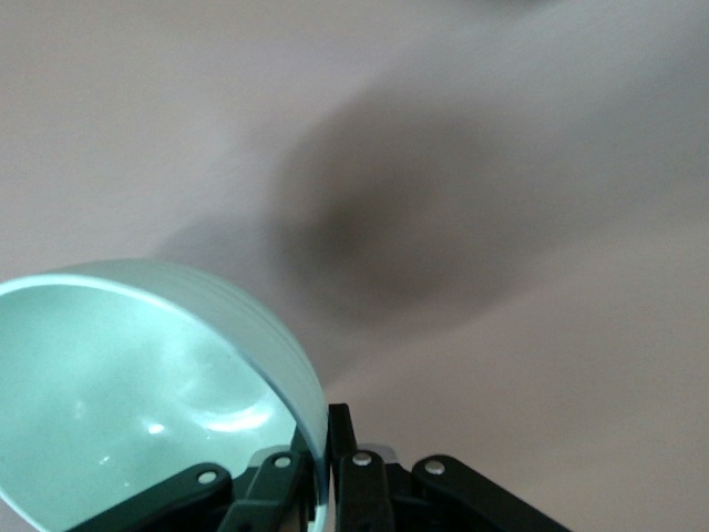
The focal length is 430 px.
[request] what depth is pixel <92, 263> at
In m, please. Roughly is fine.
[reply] 0.13
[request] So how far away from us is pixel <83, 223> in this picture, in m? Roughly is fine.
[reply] 0.27
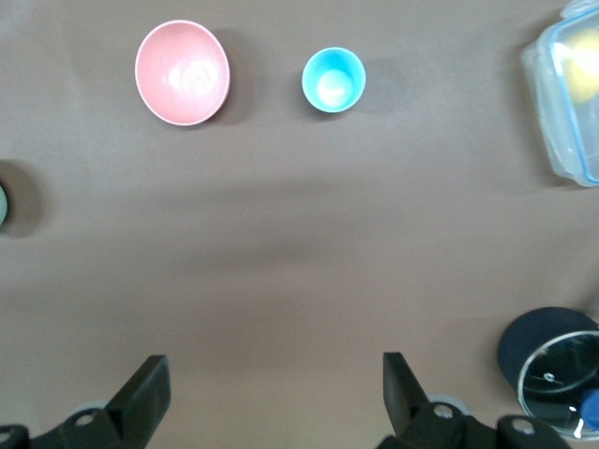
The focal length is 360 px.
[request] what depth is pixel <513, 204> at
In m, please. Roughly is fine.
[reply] 0.53
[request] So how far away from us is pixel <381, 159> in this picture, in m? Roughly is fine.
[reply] 0.54
